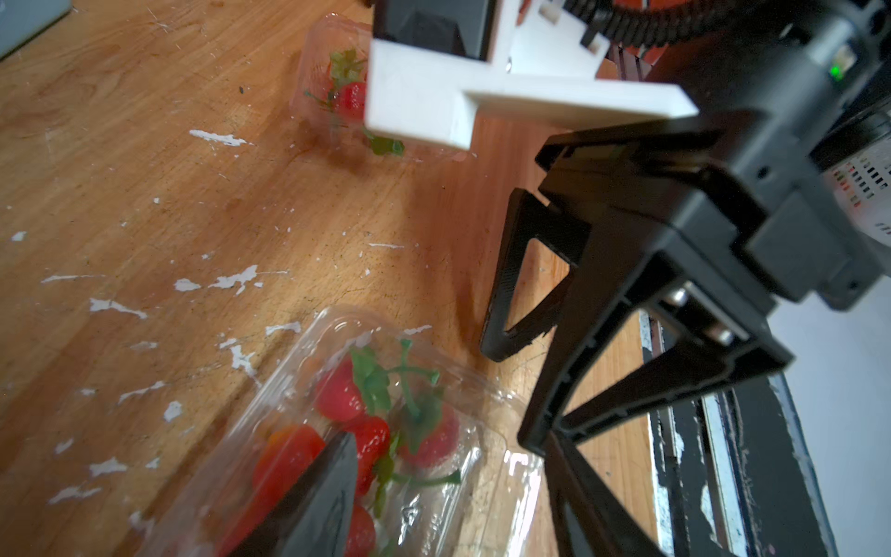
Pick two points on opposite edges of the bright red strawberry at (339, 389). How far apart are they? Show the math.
Real span ≈ 1.7 cm
Opposite edges: (316, 397), (355, 385)
Span in pixels = sqrt((355 - 316)^2 + (397 - 385)^2) = 41 px
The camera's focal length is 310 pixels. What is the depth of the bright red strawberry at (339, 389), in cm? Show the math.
Depth = focal length * real span / span in pixels = 310 * 1.7 / 41 = 12.9 cm
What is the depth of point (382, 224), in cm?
19.0
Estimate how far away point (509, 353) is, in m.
0.16
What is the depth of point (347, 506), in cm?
8.3
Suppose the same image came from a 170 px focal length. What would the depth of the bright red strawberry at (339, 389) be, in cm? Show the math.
Depth = focal length * real span / span in pixels = 170 * 1.7 / 41 = 7.0 cm
